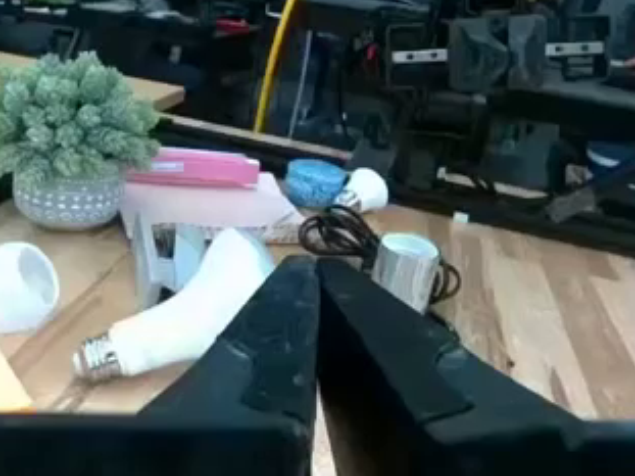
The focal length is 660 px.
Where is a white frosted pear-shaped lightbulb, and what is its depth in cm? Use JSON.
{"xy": [166, 336], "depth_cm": 38.2}
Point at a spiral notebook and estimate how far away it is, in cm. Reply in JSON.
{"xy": [254, 209], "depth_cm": 64.3}
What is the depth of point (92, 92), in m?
0.527
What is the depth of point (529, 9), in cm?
57.3
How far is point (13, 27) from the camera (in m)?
2.297
